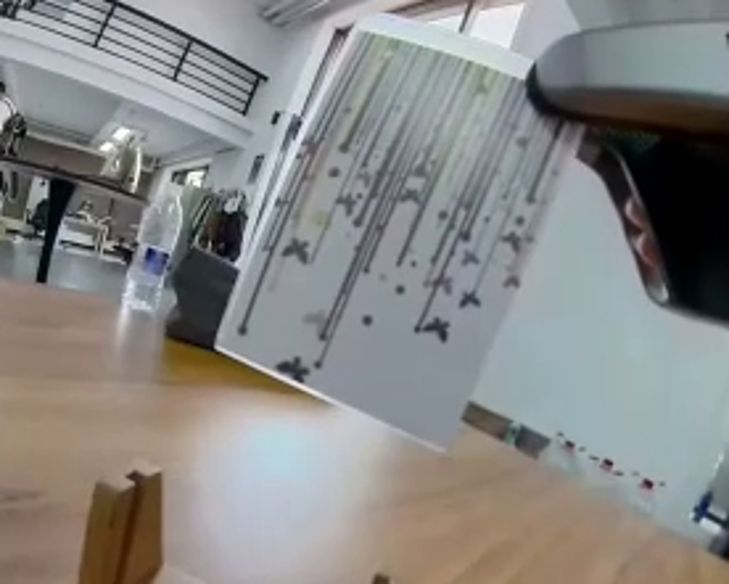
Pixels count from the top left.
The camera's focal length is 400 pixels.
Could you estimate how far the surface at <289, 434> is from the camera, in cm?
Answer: ~34.0 cm
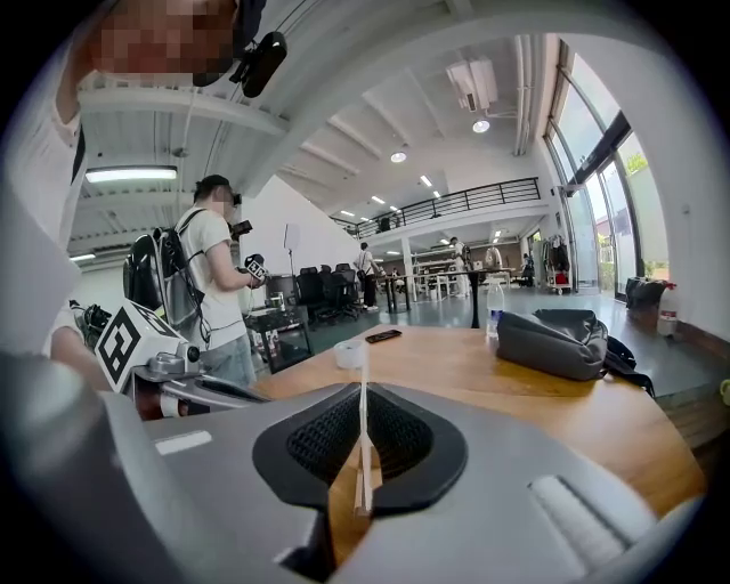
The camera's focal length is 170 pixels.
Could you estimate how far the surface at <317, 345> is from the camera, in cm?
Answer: ~210.0 cm
